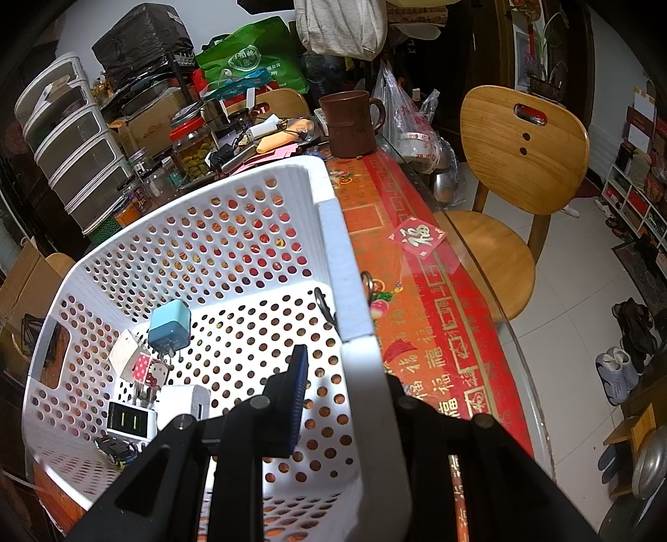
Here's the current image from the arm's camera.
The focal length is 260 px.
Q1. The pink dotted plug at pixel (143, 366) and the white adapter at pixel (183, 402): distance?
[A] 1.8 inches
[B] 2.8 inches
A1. B

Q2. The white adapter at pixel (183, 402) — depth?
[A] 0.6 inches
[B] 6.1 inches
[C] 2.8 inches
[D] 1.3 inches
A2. B

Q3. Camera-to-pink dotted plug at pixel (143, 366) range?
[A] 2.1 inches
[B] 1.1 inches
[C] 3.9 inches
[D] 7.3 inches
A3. D

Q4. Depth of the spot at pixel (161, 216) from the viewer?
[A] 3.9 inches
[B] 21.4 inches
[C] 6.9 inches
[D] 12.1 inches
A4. C

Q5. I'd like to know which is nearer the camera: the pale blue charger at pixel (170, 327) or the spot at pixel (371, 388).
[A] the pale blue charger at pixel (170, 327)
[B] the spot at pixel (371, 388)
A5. B

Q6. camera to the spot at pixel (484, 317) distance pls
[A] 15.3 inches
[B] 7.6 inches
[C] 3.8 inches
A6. B

